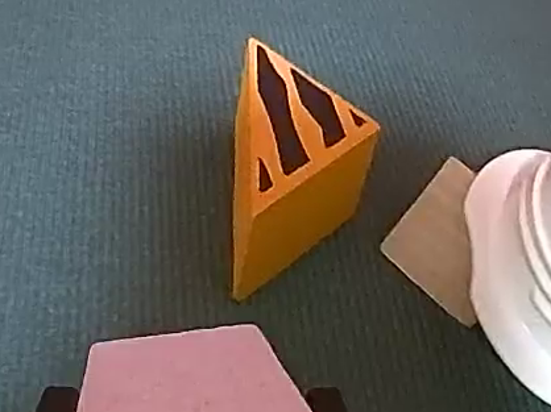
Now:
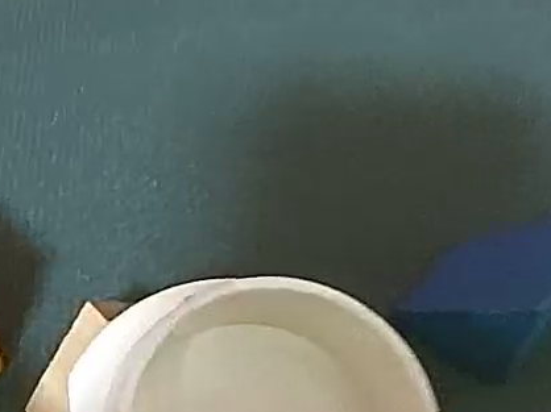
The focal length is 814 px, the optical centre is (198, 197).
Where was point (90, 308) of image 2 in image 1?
[453, 163]
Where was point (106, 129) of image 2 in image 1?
[371, 45]
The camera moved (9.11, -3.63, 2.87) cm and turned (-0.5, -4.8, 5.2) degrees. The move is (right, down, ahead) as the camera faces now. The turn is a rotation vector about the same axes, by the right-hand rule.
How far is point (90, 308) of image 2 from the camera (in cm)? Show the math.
In image 1: (453, 163)
Lens distortion: too large to triangulate
Estimated depth ≈ 14.4 cm
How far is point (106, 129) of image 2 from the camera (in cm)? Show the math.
In image 1: (371, 45)
Lens distortion: small
With the camera's turn undone = (371, 45) rotated by (0.5, 4.8, -5.2) degrees = (429, 16)
Parallax in x = 429 - 106 = 323 px
Pixels from centre = 429 - 198 = 231 px
Depth = (focal length * move right - pixels from centre * move ahead) / parallax = (814 * 9.11 - 231 * 2.87) / 323 = (7415.54 - 662.97) / 323 = 6752.57 / 323 = 20.9 cm
